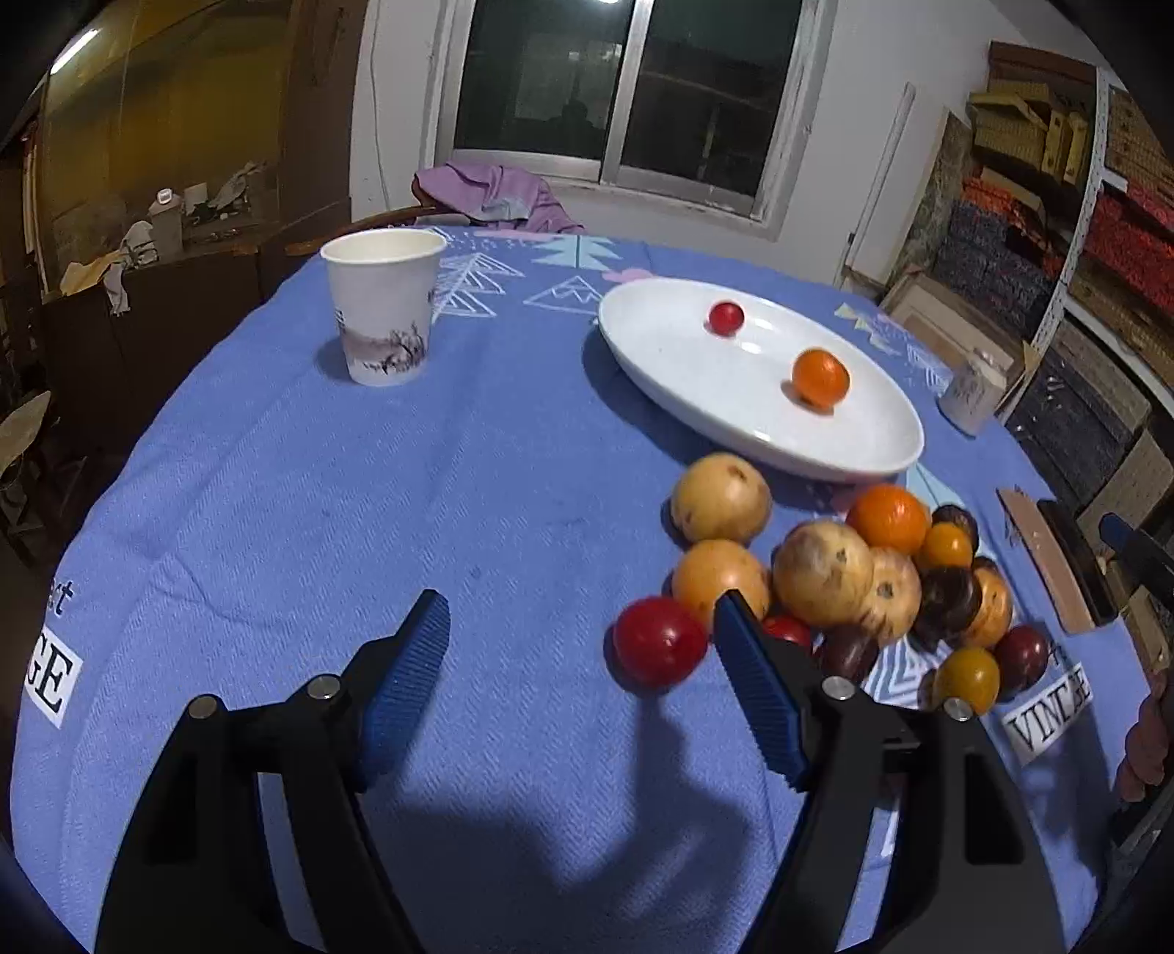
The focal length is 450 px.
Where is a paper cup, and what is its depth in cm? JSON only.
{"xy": [381, 273], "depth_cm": 19.5}
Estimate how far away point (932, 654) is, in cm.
16.7
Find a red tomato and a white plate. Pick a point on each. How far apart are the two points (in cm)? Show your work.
Red tomato: pixel (658, 641), depth: about 13.6 cm
White plate: pixel (723, 385), depth: about 30.0 cm
Gap across the image: about 14.1 cm
Depth gap = 30.0 - 13.6 = 16.4 cm
Distance = sqrt(gap across the image^2 + depth gap^2) = sqrt(14.1^2 + 16.4^2) = 21.6 cm
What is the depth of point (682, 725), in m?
0.138
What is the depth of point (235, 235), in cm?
69.5
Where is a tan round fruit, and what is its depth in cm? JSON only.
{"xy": [719, 498], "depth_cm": 18.1}
